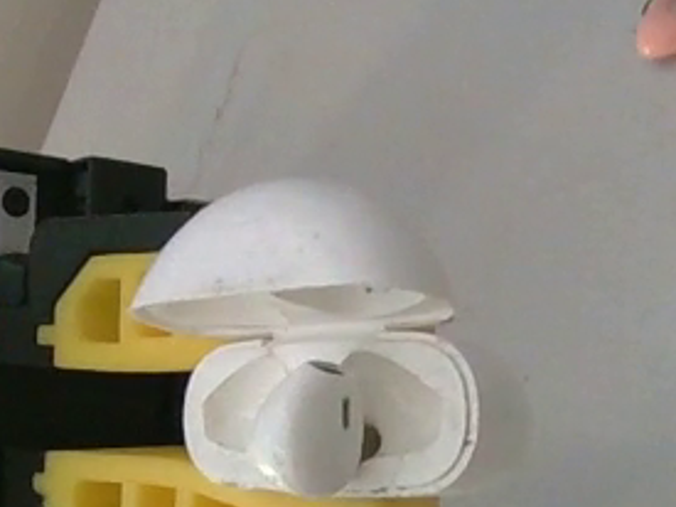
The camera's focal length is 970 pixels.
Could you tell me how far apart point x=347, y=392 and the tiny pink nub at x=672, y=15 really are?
23.4 cm.
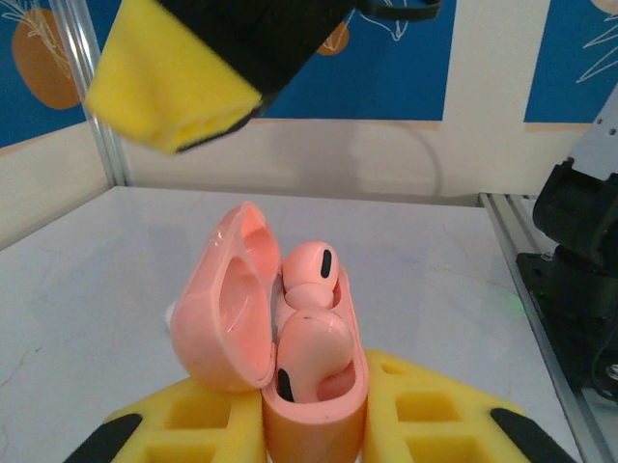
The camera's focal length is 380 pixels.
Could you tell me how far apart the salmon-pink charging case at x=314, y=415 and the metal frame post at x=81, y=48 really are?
84.1 cm.
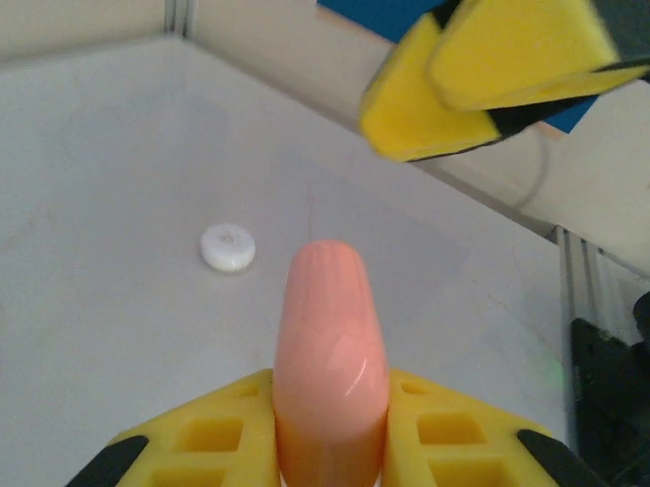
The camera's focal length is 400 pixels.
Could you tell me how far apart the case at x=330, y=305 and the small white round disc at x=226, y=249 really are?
28.5 cm.
